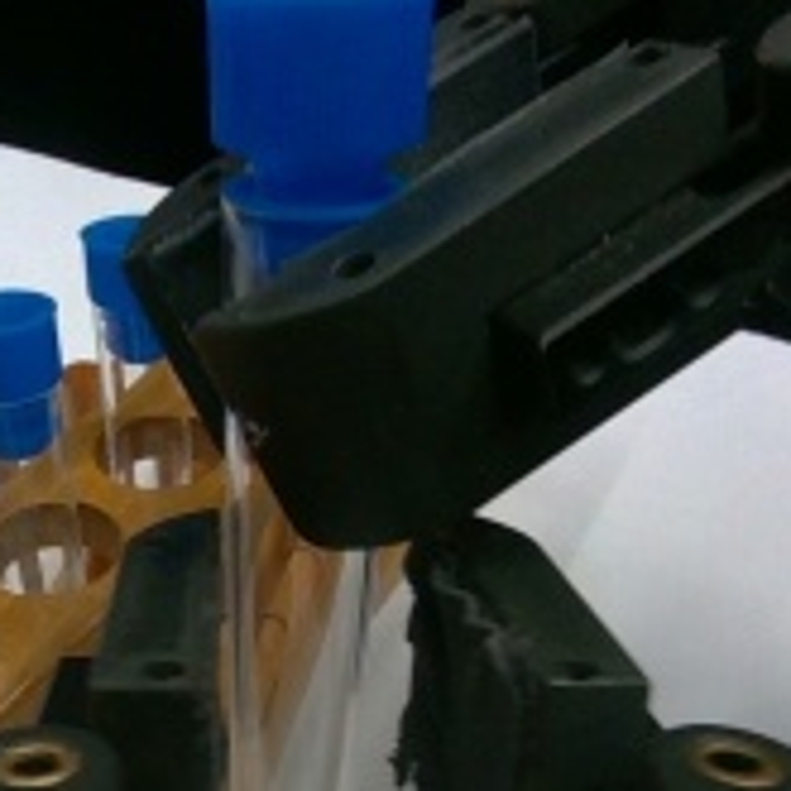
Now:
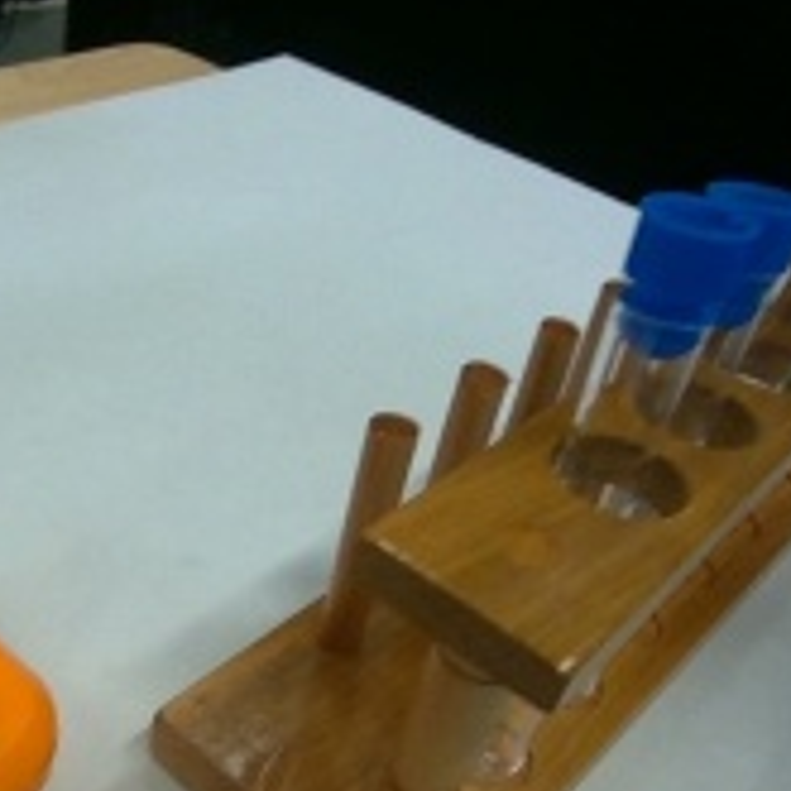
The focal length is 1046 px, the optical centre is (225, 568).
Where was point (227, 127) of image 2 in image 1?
out of view
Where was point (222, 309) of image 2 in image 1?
out of view
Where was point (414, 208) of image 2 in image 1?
[33, 268]
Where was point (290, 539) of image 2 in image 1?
out of view
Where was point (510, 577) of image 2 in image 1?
out of view
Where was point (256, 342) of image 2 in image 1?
out of view
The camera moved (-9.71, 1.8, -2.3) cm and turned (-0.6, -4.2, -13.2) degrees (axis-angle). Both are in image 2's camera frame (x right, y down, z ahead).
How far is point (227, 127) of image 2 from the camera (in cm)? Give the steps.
Same point in image 1: out of view, so can't triangulate
Depth ≈ 48.0 cm
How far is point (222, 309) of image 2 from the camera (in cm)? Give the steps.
Same point in image 1: out of view, so can't triangulate
Depth ≈ 36.0 cm
